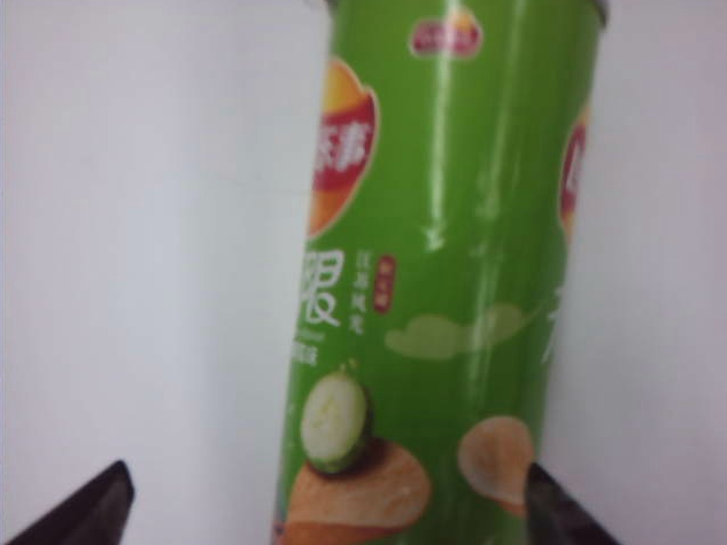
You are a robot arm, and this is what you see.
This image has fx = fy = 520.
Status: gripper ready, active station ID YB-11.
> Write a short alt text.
A blurry close-up of a green Lay's chip canister between dark gripper tips against a pale background.
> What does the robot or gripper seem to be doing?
It seems to be reaching for or gripping a green canister.
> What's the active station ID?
YB-11
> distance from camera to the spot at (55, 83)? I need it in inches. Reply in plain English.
Measured from the camera, the spot at (55, 83) is 8.7 in away.
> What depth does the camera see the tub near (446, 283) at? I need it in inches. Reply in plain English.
The tub near (446, 283) sits 4.2 in from the camera.
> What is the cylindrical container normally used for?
Holding potato chips
